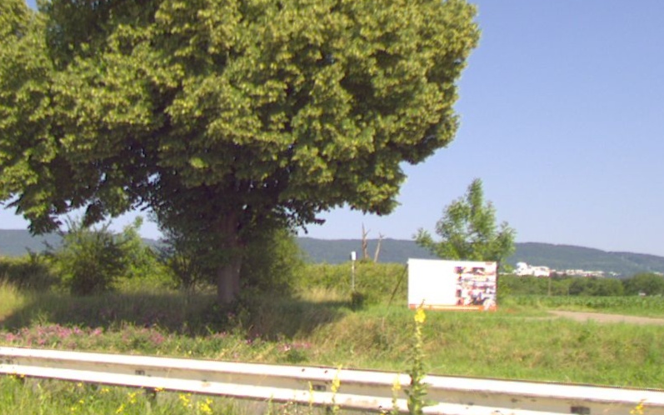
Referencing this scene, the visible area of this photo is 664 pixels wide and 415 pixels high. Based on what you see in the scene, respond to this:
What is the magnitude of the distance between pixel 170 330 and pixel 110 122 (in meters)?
8.15

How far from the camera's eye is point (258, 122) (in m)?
19.8

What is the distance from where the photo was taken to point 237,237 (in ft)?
83.8

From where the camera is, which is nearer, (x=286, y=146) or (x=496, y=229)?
(x=286, y=146)

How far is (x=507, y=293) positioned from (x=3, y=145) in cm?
2486

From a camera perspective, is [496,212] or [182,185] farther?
[496,212]

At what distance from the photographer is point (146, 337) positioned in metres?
21.8

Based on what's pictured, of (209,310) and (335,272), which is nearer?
(209,310)

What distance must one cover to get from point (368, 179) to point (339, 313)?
18.8ft

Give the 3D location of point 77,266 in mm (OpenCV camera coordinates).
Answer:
(-12093, 2678, 38408)

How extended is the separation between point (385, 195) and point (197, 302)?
9.11 meters

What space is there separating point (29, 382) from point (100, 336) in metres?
14.2

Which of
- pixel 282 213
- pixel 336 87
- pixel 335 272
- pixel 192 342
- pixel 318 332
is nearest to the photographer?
pixel 336 87

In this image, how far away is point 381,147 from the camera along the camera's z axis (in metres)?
20.9

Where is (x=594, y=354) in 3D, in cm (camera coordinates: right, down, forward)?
(551, 310, 1907)

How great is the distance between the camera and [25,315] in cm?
3028

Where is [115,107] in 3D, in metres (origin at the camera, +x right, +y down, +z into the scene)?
(-5.38, -2.45, 20.42)

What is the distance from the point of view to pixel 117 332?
26425 millimetres

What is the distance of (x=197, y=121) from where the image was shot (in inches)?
812

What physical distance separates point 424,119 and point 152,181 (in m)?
10.6

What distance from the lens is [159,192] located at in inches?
1047

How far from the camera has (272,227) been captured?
25326 millimetres

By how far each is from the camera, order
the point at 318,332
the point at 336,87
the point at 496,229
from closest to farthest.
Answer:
1. the point at 336,87
2. the point at 318,332
3. the point at 496,229
